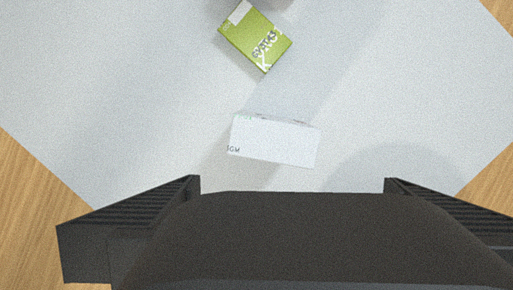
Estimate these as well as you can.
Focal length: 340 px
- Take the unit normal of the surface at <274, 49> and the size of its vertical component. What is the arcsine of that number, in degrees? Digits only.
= 90
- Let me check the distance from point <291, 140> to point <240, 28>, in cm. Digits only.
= 14.0
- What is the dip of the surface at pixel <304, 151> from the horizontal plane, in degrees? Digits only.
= 0
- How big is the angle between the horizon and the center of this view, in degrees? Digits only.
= 83
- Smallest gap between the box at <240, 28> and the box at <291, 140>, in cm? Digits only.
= 3.5
